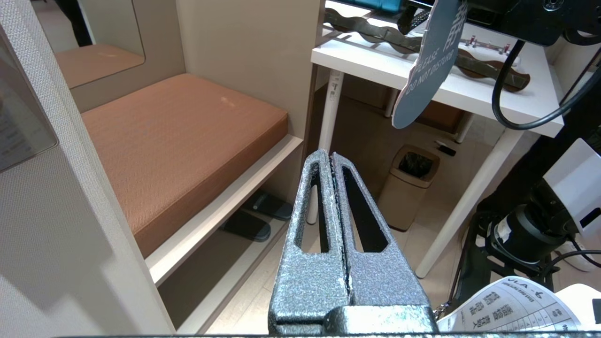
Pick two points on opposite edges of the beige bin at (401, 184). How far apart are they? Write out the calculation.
Actual size ≈ 14.6 cm
Opposite edges: (387, 178), (423, 195)
Apparent size = sqrt((423 - 387)^2 + (195 - 178)^2) = 40 px
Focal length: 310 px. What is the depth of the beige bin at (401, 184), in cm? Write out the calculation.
Distance from the camera = focal length * actual size / apparent size = 310 * 14.6 / 40 = 113.2 cm
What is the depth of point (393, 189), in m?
1.180
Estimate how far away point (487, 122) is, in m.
2.057
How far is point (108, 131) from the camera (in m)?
0.759
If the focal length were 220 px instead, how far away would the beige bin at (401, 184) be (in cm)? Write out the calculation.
Distance from the camera = focal length * actual size / apparent size = 220 * 14.6 / 40 = 80.3 cm
